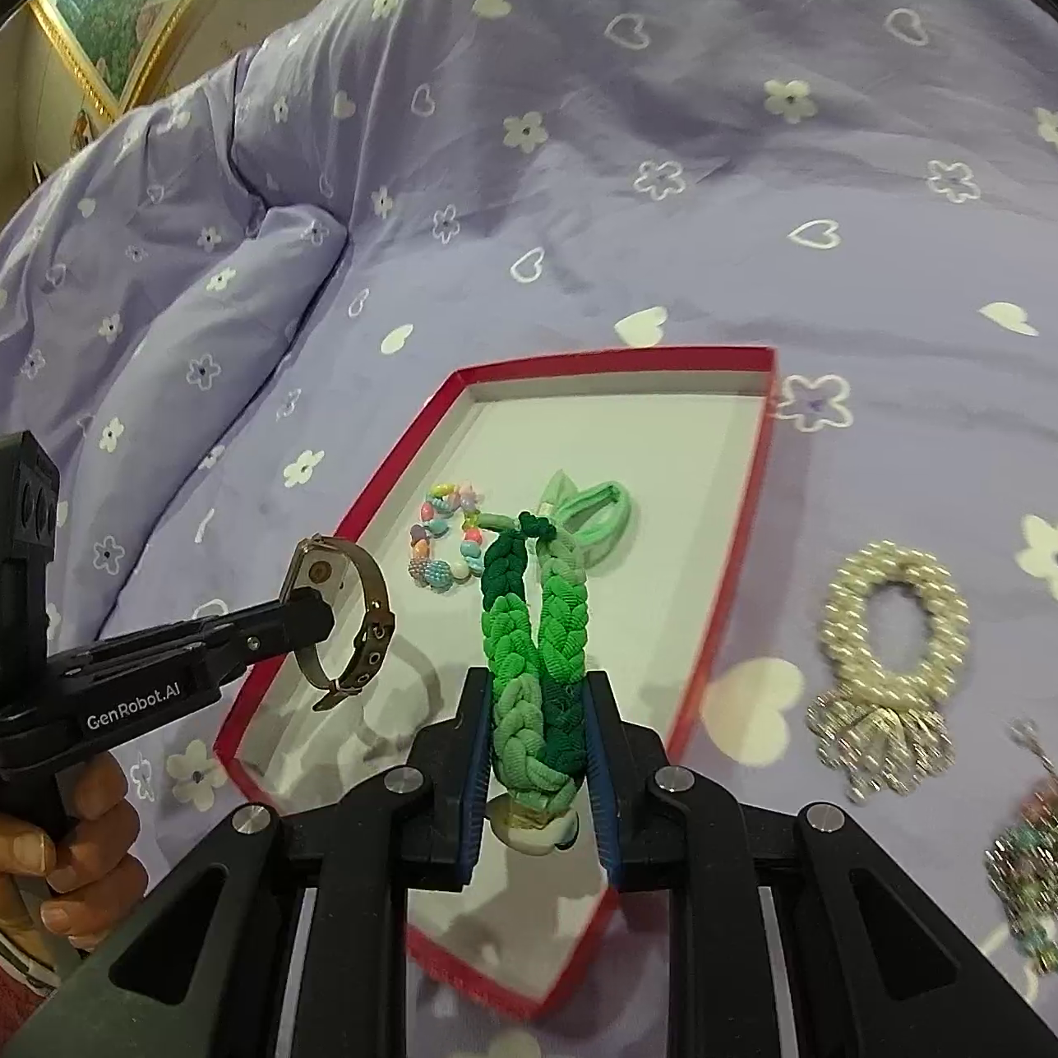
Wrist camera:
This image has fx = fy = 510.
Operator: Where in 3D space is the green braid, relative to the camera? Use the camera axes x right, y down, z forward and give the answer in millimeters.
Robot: (1, 31, 119)
